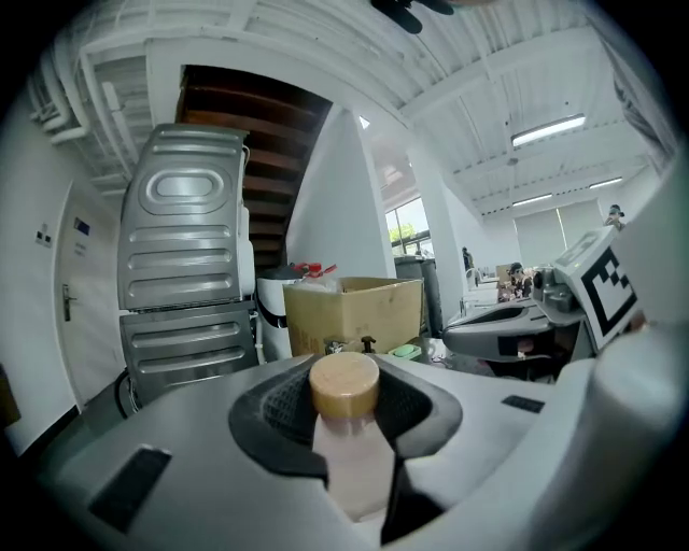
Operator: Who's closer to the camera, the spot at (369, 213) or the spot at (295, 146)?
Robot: the spot at (369, 213)
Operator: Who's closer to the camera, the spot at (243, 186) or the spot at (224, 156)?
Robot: the spot at (224, 156)
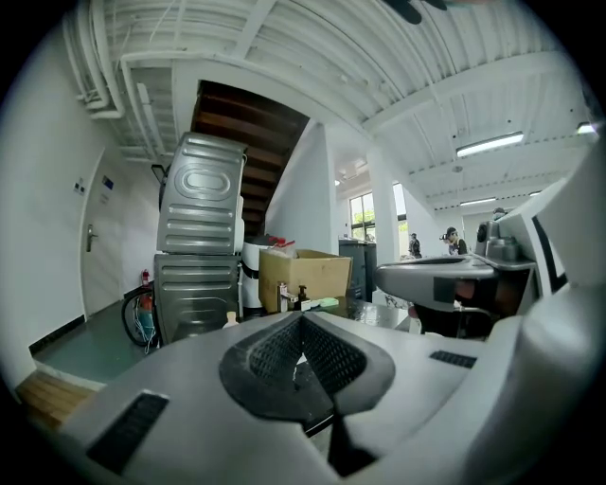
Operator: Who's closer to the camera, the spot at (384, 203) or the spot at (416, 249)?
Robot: the spot at (384, 203)
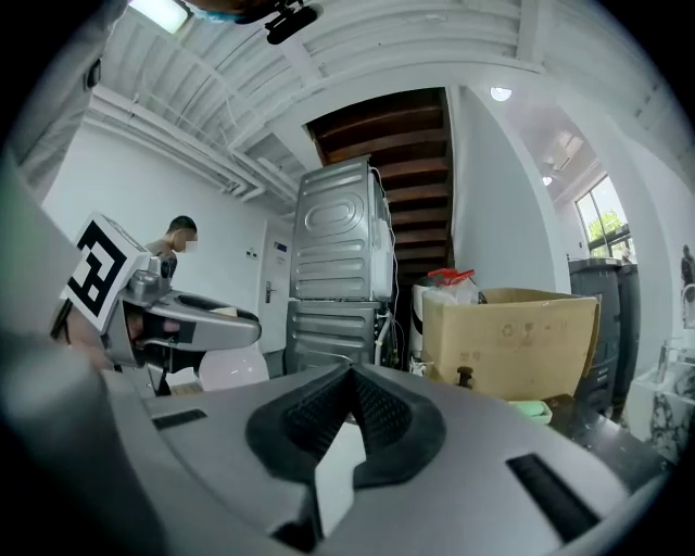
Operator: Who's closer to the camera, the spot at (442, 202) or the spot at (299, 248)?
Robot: the spot at (299, 248)
